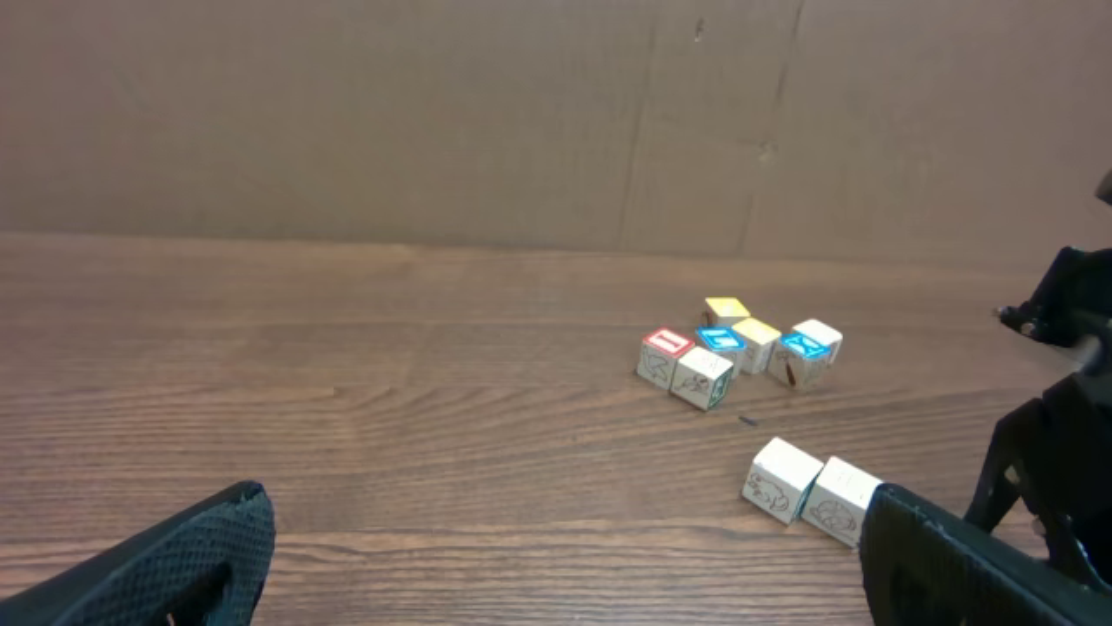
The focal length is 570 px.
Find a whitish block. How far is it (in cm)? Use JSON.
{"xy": [786, 468], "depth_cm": 31.4}
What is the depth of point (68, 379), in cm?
36.7
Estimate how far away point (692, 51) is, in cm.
54.7
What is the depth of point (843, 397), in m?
0.429
